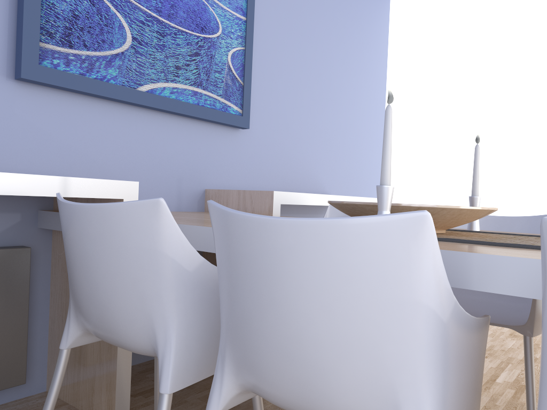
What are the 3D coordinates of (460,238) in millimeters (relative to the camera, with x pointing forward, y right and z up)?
(1211, 477, -85)

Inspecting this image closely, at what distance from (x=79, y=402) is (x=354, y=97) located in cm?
292

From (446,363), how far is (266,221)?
0.35m

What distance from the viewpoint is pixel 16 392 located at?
5.87ft

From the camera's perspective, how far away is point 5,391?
176cm

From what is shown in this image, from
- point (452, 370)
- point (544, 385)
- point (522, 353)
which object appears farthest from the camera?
point (522, 353)

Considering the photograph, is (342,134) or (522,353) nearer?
(522,353)

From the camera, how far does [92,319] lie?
1.17 meters

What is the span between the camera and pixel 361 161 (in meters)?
3.93

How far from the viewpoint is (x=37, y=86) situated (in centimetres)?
180

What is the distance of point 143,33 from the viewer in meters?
2.09

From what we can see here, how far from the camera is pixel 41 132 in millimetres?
1823

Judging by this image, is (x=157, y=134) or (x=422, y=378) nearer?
(x=422, y=378)

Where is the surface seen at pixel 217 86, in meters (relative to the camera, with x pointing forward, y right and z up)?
(2.47, -0.29, 0.62)

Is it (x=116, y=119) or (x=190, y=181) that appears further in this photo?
(x=190, y=181)

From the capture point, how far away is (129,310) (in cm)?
108

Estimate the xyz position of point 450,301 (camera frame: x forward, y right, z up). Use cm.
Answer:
(73, 27, -15)

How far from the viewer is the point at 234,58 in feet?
8.40

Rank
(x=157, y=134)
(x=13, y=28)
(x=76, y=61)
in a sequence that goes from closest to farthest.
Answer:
(x=13, y=28) → (x=76, y=61) → (x=157, y=134)

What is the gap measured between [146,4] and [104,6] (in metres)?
0.22

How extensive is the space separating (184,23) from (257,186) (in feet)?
3.34

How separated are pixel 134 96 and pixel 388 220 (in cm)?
167

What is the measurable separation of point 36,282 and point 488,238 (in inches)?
63.3
